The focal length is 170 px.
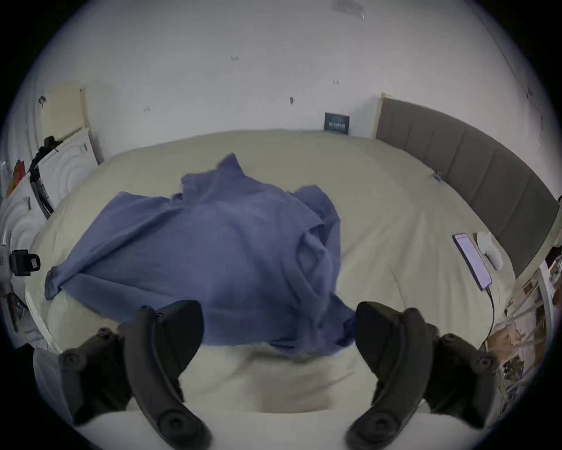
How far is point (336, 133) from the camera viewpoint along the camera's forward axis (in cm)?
91.5

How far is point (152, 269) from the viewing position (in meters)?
0.192

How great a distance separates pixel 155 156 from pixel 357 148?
0.908 metres

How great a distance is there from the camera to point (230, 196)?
0.304 meters

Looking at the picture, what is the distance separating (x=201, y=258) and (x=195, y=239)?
33mm

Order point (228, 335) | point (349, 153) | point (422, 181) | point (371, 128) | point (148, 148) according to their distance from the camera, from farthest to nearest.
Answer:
point (371, 128), point (148, 148), point (349, 153), point (422, 181), point (228, 335)

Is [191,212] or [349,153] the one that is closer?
[191,212]

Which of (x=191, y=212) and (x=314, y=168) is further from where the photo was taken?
(x=314, y=168)

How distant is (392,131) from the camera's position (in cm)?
71.2

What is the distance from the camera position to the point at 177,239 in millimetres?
231

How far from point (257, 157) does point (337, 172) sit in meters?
0.247

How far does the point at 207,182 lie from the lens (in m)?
0.336

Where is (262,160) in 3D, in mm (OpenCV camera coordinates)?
(-57, -196, 474)

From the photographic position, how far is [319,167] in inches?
17.64

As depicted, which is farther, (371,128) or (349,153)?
(371,128)

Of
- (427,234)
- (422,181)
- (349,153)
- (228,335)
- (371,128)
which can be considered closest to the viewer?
(228,335)

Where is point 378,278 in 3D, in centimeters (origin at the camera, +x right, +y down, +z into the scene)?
(14.0, 7.7, 20.6)

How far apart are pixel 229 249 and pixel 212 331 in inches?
4.40

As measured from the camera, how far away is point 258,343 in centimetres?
15.1

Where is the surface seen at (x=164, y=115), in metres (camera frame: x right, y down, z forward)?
(-0.759, -0.713, 0.752)

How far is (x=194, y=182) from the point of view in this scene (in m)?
0.330

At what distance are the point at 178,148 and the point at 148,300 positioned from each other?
740 mm

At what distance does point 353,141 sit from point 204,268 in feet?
2.823
